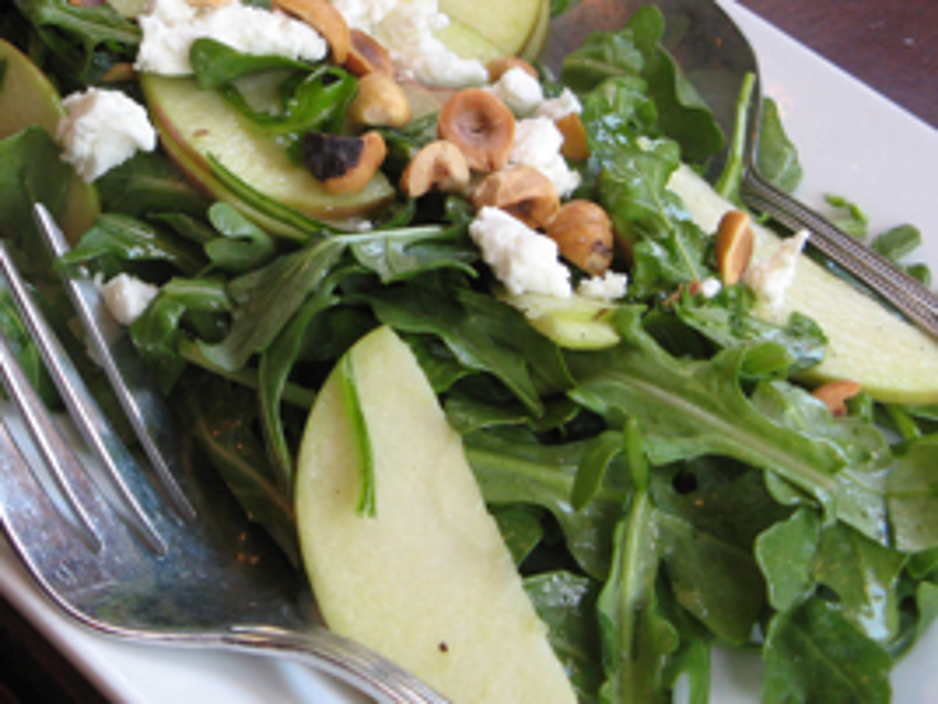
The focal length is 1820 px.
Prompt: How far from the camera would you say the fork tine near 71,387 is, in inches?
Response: 9.8

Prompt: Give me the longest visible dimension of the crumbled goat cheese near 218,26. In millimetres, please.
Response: 27

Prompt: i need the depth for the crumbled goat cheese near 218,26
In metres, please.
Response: 0.269

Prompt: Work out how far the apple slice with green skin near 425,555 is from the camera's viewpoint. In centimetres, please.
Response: 23.7

